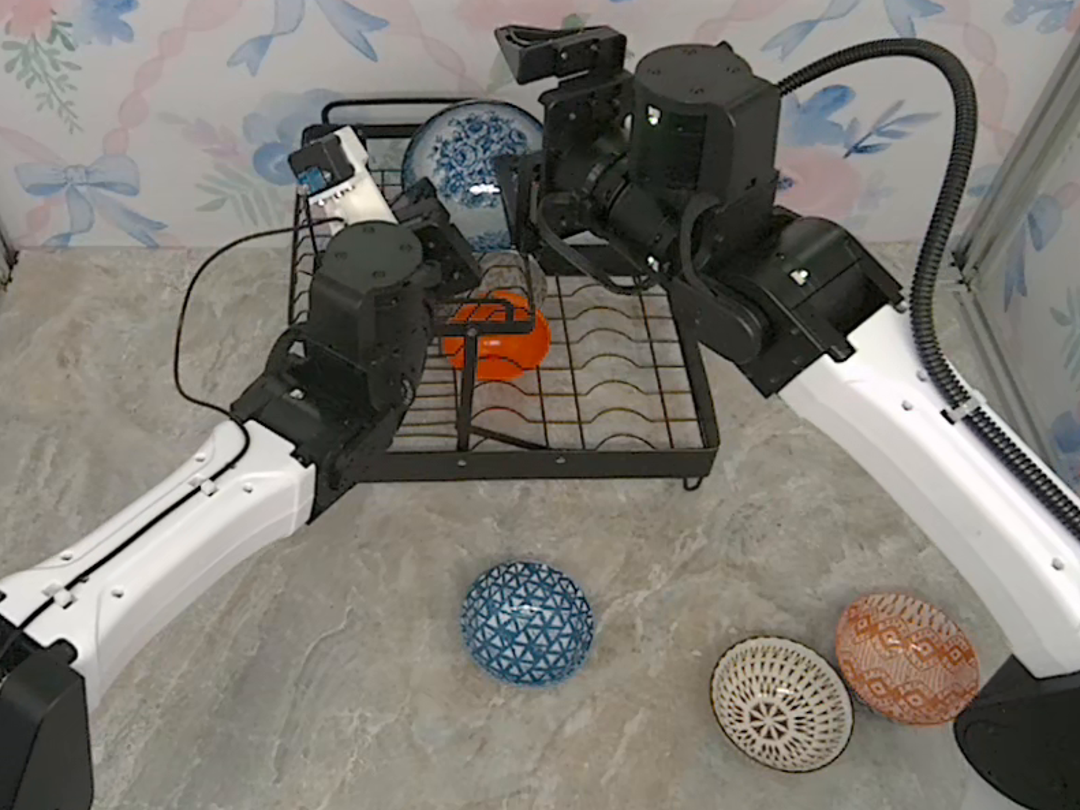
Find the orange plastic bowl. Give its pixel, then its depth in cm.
(501, 357), 108.4 cm
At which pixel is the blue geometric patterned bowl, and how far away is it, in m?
(530, 624), 0.922 m
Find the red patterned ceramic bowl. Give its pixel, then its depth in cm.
(903, 659), 90.2 cm
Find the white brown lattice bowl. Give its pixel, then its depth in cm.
(785, 705), 87.2 cm
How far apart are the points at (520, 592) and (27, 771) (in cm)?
55.9
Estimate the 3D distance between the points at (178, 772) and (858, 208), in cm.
95.8
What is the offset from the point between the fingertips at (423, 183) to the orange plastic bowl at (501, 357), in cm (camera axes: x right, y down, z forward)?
8.1, 13.1, 30.4
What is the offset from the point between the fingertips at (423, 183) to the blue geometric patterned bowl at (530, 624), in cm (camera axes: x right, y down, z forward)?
9.6, 37.4, 14.2
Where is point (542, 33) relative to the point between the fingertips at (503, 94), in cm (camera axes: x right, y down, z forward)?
2.1, -2.4, -5.3
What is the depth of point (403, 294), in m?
0.585
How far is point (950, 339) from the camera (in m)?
1.145
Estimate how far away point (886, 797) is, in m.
0.840
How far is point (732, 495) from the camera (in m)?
1.021
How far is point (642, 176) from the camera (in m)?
0.523
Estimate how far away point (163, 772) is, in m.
0.854
